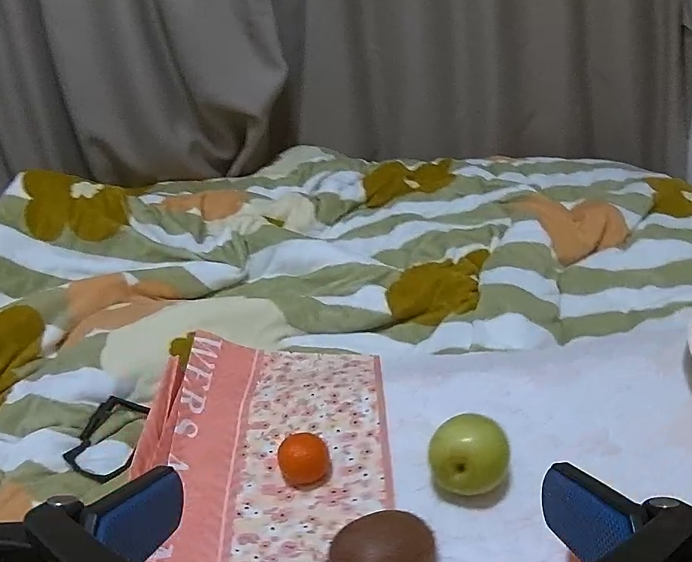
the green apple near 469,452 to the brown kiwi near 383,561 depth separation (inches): 2.1
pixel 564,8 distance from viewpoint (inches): 50.7
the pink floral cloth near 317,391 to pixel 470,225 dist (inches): 27.0
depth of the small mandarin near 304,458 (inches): 14.3
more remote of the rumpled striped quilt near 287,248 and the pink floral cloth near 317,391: rumpled striped quilt
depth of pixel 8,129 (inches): 52.3
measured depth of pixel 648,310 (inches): 31.6
